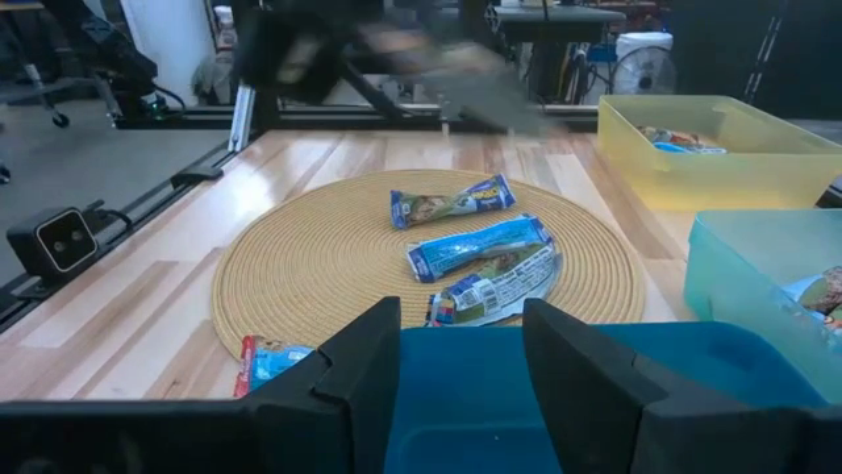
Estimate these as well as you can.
1. Measure the sideways offset of the blue tray near (469, 428) from the jaws. Measure in centimeters.
right 1.4 cm
2. In the tool frame, what's the up/down move from the current aim to the blue tray near (469, 428)? Measure in centimeters.
down 12.5 cm
3. Would the hand remain short of the blue tray near (469, 428) following a 16 cm forward move along its axis?
no
